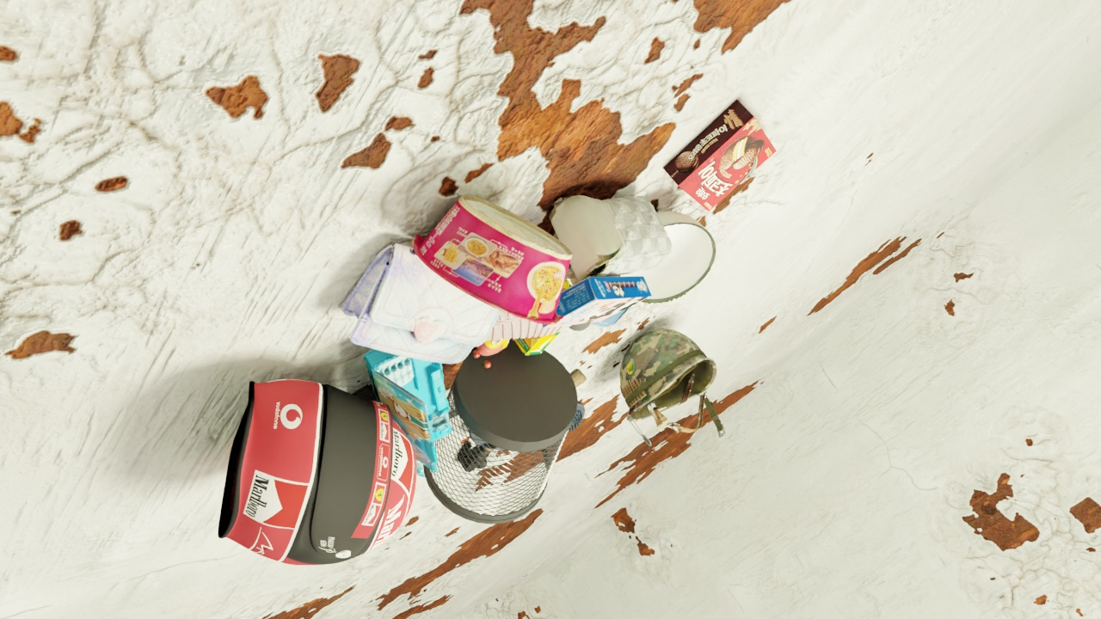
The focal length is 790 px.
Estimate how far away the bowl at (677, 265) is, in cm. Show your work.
Opposite edges: (667, 211), (667, 301)
Actual size ≈ 13.6 cm
Size in pixels = 301 − 211 = 90 px
Distance = focal length × actual size ÷ size in pixels = 790 × 13.6 ÷ 90 = 119.4 cm
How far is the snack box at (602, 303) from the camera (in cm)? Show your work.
Opposite edges: (554, 322), (646, 281)
Actual size ≈ 13.0 cm
Size in pixels = √((646 − 554)² + (322 − 281)²) = 101 px
Distance = focal length × actual size ÷ size in pixels = 790 × 13.0 ÷ 101 = 101.7 cm
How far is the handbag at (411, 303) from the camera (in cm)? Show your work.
Opposite edges: (370, 262), (483, 343)
Actual size ≈ 16.1 cm
Size in pixels = √((483 − 370)² + (343 − 262)²) = 139 px
Distance = focal length × actual size ÷ size in pixels = 790 × 16.1 ÷ 139 = 91.5 cm
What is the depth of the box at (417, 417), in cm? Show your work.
Opposite edges: (395, 355), (436, 472)
Actual size ≈ 16.6 cm
Size in pixels = √((436 − 395)² + (472 − 355)²) = 124 px
Distance = focal length × actual size ÷ size in pixels = 790 × 16.6 ÷ 124 = 105.8 cm
